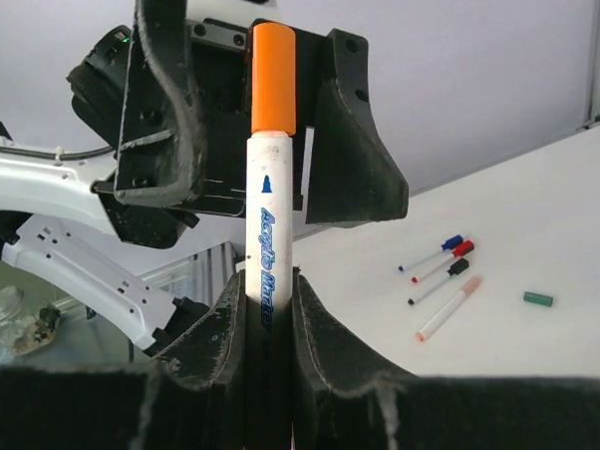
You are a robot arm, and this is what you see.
In the camera's image, would moving the blue pen at (455, 240) straight to the right head it toward the orange cap at (273, 36)?
(A) yes
(B) no
B

Which sits closer to the frame's left border: the orange cap at (273, 36) or the blue pen at (455, 240)?
(A) the blue pen
(B) the orange cap
B

If the robot collected items in top-down order as shown in the photo, which of the blue pen at (455, 240) or the orange cap at (273, 36) would be collected earlier?
(A) the blue pen
(B) the orange cap
B

If y grows downward from the top of the photo, does the blue pen at (455, 240) have a bigger y than the orange cap at (273, 36)?
(A) yes
(B) no
A

With view-space z negative in front of the camera, would the blue pen at (455, 240) or the orange cap at (273, 36) have a z of smaller magnitude? Select the orange cap at (273, 36) or the blue pen at (455, 240).
(A) the orange cap
(B) the blue pen
A

